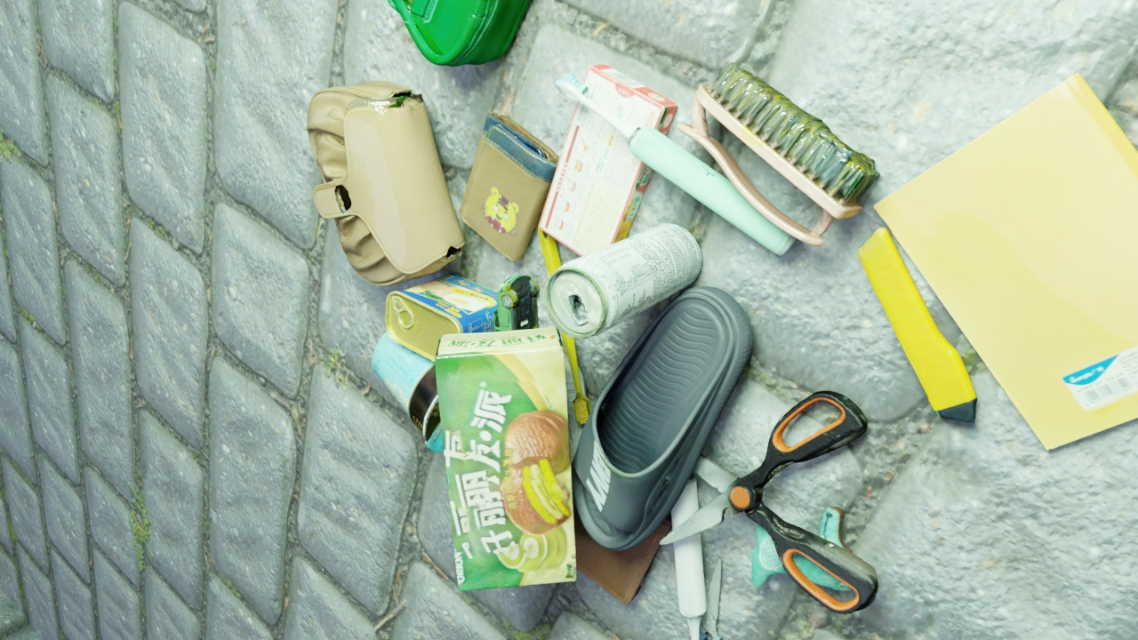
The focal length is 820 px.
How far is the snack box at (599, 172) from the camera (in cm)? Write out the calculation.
Edges: (637, 80), (570, 250)
Real size ~ 15.5 cm
Size in pixels = sqrt((637 - 570)**2 + (250 - 80)**2) = 183 px
Depth = focal length * real size / size in pixels = 820 * 15.5 / 183 = 69.5 cm
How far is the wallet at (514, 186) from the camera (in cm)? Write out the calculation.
Edges: (526, 130), (489, 244)
Real size ~ 11.2 cm
Size in pixels = sqrt((526 - 489)**2 + (244 - 130)**2) = 120 px
Depth = focal length * real size / size in pixels = 820 * 11.2 / 120 = 76.5 cm
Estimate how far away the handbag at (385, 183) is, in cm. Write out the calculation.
Edges: (351, 86), (406, 281)
Real size ~ 20.2 cm
Size in pixels = sqrt((406 - 351)**2 + (281 - 86)**2) = 203 px
Depth = focal length * real size / size in pixels = 820 * 20.2 / 203 = 81.6 cm
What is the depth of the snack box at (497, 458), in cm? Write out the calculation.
Edges: (496, 332), (518, 586)
Real size ~ 23.7 cm
Size in pixels = sqrt((518 - 496)**2 + (586 - 332)**2) = 255 px
Depth = focal length * real size / size in pixels = 820 * 23.7 / 255 = 76.2 cm
